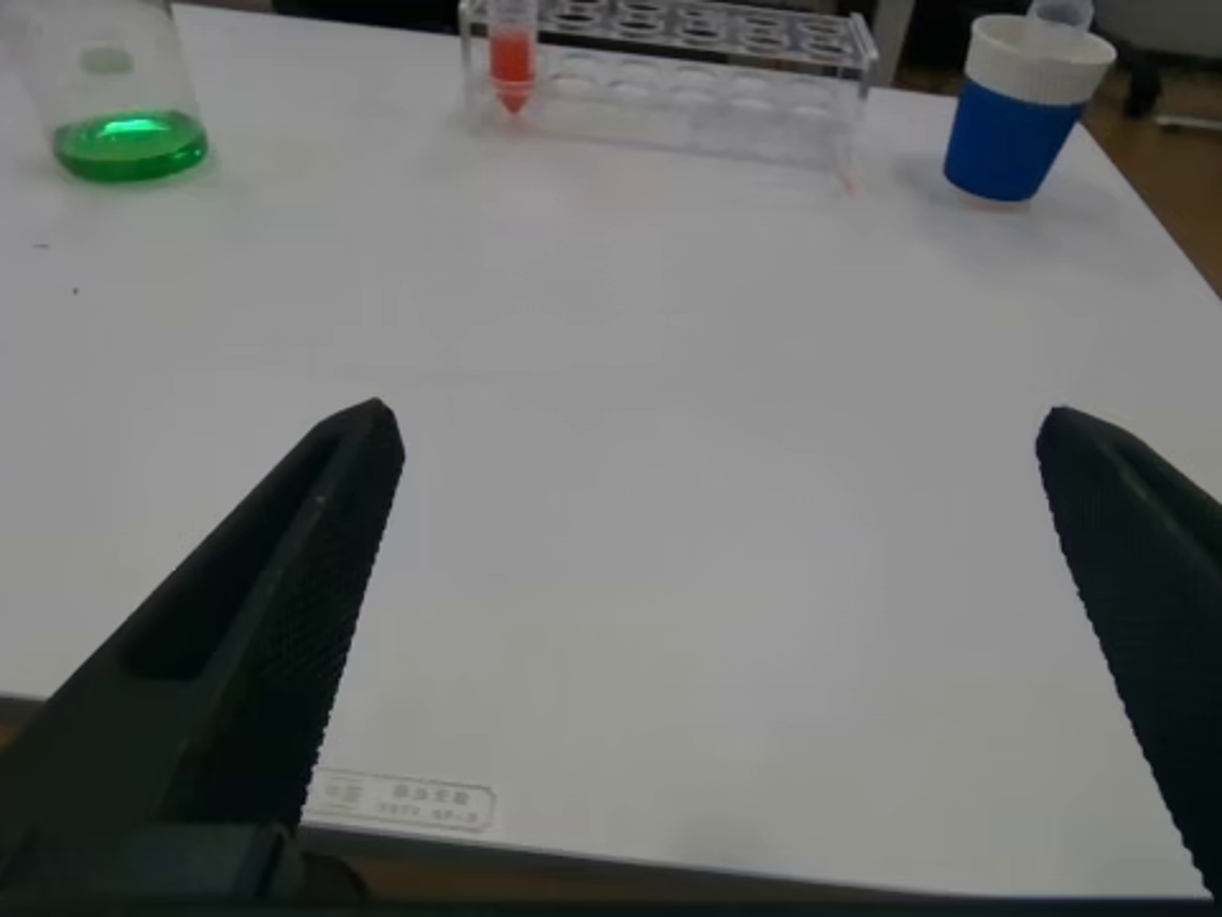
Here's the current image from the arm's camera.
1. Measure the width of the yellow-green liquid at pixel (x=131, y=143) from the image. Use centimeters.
3.2 centimeters
